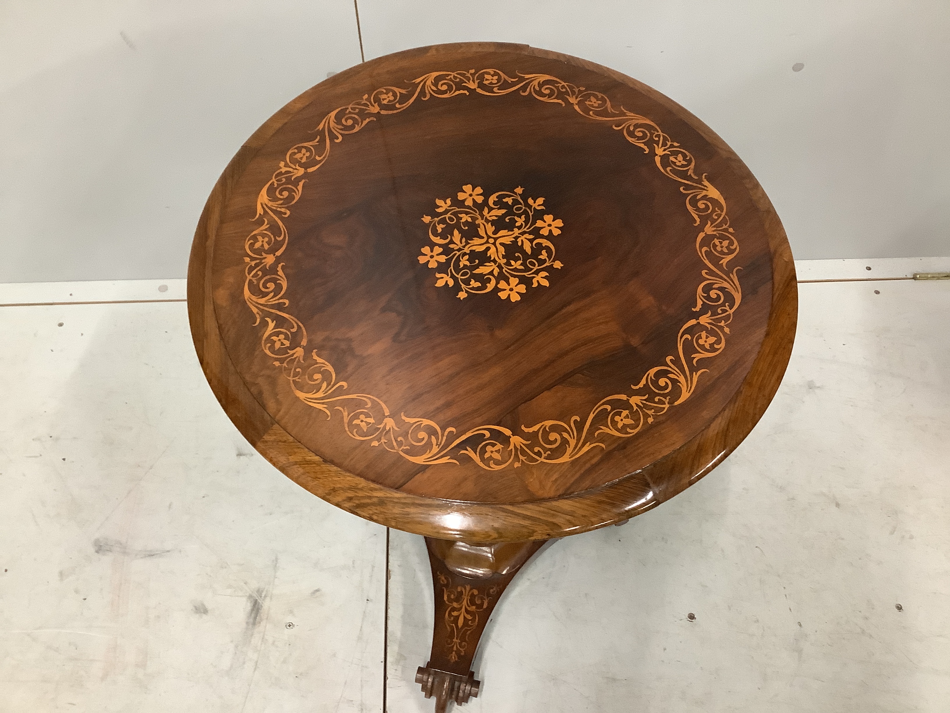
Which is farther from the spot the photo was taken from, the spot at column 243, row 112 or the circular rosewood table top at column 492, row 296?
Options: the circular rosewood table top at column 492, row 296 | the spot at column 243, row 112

the spot at column 243, row 112

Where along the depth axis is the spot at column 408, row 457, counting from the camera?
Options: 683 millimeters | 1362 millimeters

1362 millimeters

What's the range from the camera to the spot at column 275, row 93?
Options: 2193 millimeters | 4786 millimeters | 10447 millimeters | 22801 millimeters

2193 millimeters

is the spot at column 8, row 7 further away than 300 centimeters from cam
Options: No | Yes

No

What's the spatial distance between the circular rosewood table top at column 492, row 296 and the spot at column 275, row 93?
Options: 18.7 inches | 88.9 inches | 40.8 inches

40.8 inches

